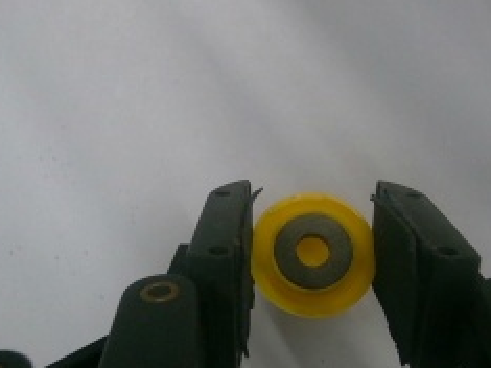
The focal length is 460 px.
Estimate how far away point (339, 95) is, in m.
0.146
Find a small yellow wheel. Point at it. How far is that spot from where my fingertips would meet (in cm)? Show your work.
Where the fingertips would meet: at (313, 235), depth ≈ 11.2 cm
Small yellow wheel: at (312, 266), depth ≈ 8.8 cm
Ahead = object depth - fingertip depth = 8.8 - 11.2 = -2.4 cm
Right of the fingertips ≈ -0.2 cm
Down from the fingertips ≈ 0.5 cm
Total distance = √(ahead² + right² + down²) = √((-2.4)² + (-0.2)² + 0.5²) = 2.5 cm
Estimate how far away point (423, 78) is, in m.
0.148
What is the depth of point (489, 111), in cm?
14.5
